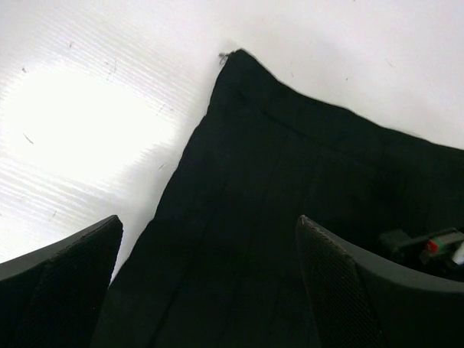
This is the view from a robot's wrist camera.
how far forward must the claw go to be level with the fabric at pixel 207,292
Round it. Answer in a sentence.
Looking down the gripper's axis, the fingertips are behind the fabric at pixel 207,292 by 2 cm.

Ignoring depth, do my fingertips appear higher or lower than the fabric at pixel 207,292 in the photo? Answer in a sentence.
The fingertips are higher in the photo.

